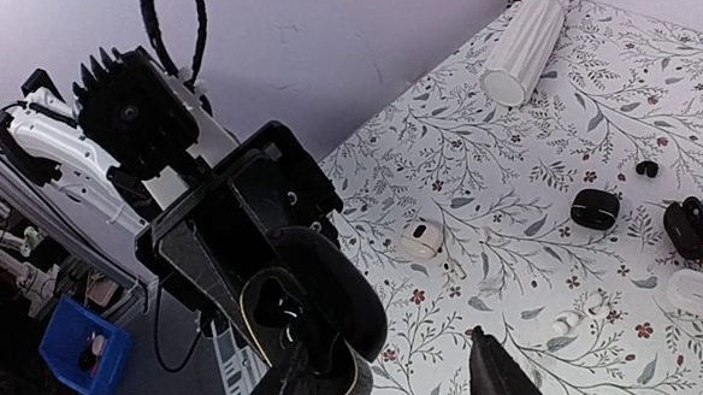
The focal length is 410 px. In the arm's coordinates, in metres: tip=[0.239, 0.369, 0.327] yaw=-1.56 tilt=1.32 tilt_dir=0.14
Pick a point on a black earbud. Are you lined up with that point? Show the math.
Black earbud: pixel (648, 166)
Going straight down, the gripper lands: below the image
Error right in the image ~ 0.181 m
Error up in the image ~ 0.249 m
Image right, in the arm's axes = (cos(yaw), sin(yaw)) = (cos(-1.56), sin(-1.56)) = (0.011, -1.000)
Image up, in the arm's axes = (-sin(yaw), cos(yaw)) = (1.000, 0.011)
Move = error right * image right + error up * image up = 0.181 * (0.011, -1.000) + 0.249 * (1.000, 0.011) = (0.251, -0.178) m
Goal = tip + move = (0.239, 0.369) + (0.251, -0.178) = (0.490, 0.191) m
Distance to move = sqrt(0.251**2 + (-0.178)**2) = 0.308 m
Lined up (within 0.02 m)? 0.308 >= 0.02, so no
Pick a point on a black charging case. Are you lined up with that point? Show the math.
Black charging case: pixel (595, 208)
Going straight down, the gripper lands: below the image
Error right in the image ~ 0.099 m
Error up in the image ~ 0.214 m
Image right, in the arm's axes = (cos(yaw), sin(yaw)) = (cos(-1.56), sin(-1.56)) = (0.011, -1.000)
Image up, in the arm's axes = (-sin(yaw), cos(yaw)) = (1.000, 0.011)
Move = error right * image right + error up * image up = 0.099 * (0.011, -1.000) + 0.214 * (1.000, 0.011) = (0.215, -0.097) m
Goal = tip + move = (0.239, 0.369) + (0.215, -0.097) = (0.454, 0.272) m
Distance to move = sqrt(0.215**2 + (-0.097)**2) = 0.236 m
Lined up (within 0.02 m)? 0.236 >= 0.02, so no
